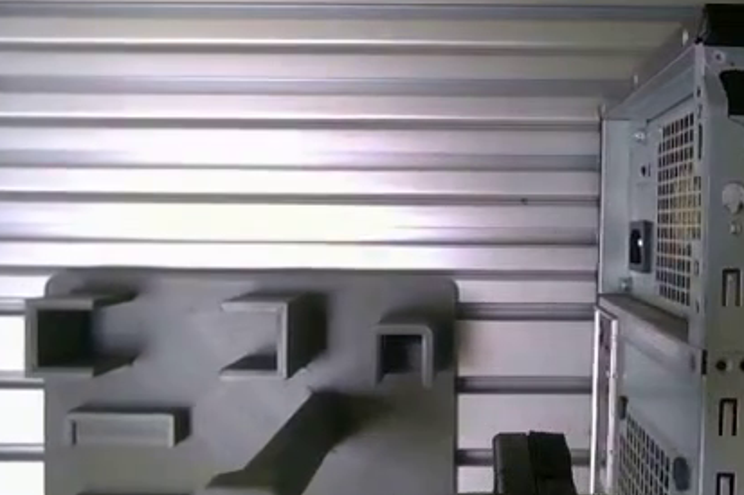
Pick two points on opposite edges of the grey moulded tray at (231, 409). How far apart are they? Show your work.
Actual size ≈ 21.8 cm
Edges: (45, 455), (455, 422)
Apparent size = √((455 - 45)² + (455 - 422)²) = 411 px
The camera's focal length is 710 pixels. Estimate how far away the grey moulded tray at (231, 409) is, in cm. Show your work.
Depth = focal length × actual size / apparent size = 710 × 21.8 / 411 = 37.7 cm
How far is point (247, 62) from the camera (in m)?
0.375
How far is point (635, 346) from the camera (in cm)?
28.9
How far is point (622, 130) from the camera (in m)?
0.363
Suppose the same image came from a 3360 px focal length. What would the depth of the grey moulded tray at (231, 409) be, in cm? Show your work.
Depth = focal length × actual size / apparent size = 3360 × 21.8 / 411 = 178.2 cm
